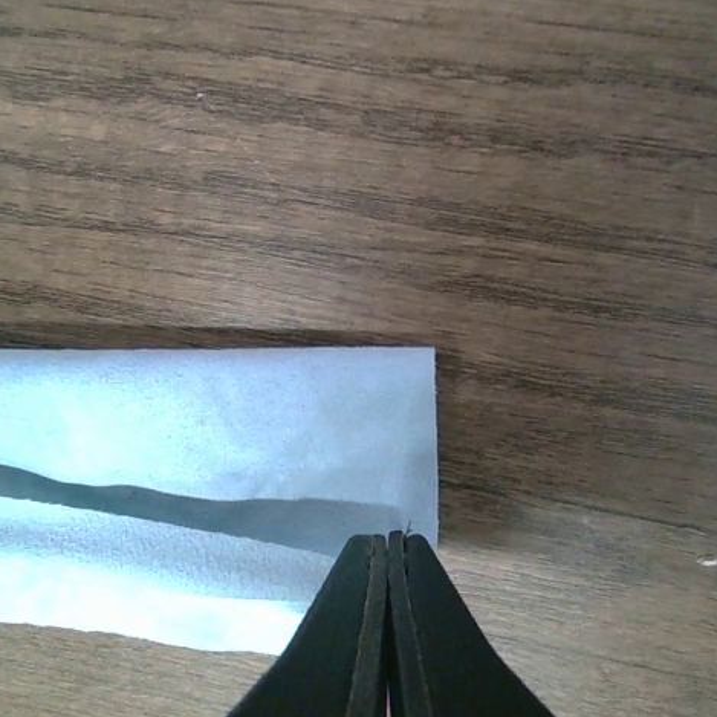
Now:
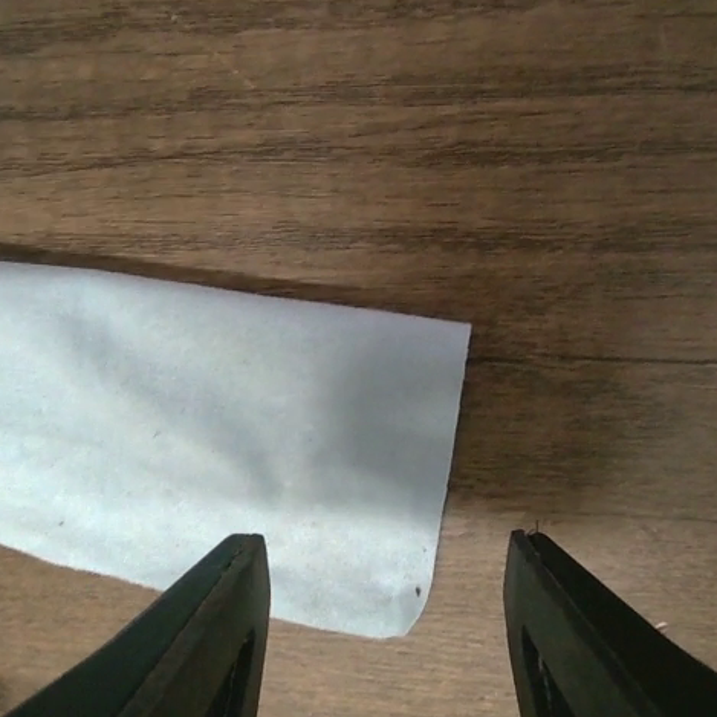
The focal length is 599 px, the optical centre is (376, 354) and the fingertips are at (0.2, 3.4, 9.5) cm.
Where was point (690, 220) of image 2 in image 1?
[692, 391]
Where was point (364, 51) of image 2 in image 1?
[393, 166]
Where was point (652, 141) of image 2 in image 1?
[668, 309]
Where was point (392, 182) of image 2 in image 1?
[401, 301]
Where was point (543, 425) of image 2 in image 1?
[514, 558]
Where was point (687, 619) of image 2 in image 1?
out of view
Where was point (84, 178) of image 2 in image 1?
[82, 237]
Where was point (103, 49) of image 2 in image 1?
[120, 112]
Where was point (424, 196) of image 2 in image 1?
[431, 320]
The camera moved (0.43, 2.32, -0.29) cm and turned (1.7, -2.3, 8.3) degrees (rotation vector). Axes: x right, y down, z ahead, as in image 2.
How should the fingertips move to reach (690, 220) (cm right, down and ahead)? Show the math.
Same point in image 1: (692, 391)
Lens distortion: small
Corrected for the turn = (692, 391) rotated by (-1.7, 2.3, -8.3) degrees = (727, 361)
Shift in y = 361 − 220 = 141 px
Pixels from centre = 361 − 354 = 7 px
Depth = (focal length × move down − pixels from centre × move ahead) ÷ shift = (599 × 2.32 − 7 × (-0.29)) ÷ 141 = (1389.68 − (-2.03)) ÷ 141 = 1391.71 ÷ 141 = 9.9 cm
Right of the camera = (x − centre x) × depth ÷ focal length = (690 − 376) × 9.9 ÷ 599 = 5.2 cm
Down from the camera = (y − centre y) × depth ÷ focal length = (220 − 354) × 9.9 ÷ 599 = -2.2 cm
From the fingertips = (right, down, depth) − fingertips = (5.2, -2.2, 9.9) − (0.2, 3.4, 9.5) = (5.0, -5.6, 0.4) cm
Between the fingers? no
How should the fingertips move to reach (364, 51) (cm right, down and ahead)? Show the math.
Same point in image 1: (393, 166)
Lens distortion: small
Corrected for the turn = (393, 166) rotated by (-1.7, 2.3, -8.3) degrees = (391, 183)
Shift in y = 183 − 51 = 132 px
Pixels from centre = 183 − 354 = -171 px
Depth = (focal length × move down − pixels from centre × move ahead) ÷ shift = (599 × 2.32 − (-171) × (-0.29)) ÷ 132 = (1389.68 − 49.59) ÷ 132 = 1340.09 ÷ 132 = 10.2 cm
Right of the camera = (x − centre x) × depth ÷ focal length = (364 − 376) × 10.2 ÷ 599 = -0.2 cm
Down from the camera = (y − centre y) × depth ÷ focal length = (51 − 354) × 10.2 ÷ 599 = -5.2 cm
From the fingertips = (right, down, depth) − fingertips = (-0.2, -5.2, 10.2) − (0.2, 3.4, 9.5) = (-0.4, -8.6, 0.7) cm
Between the fingers? no
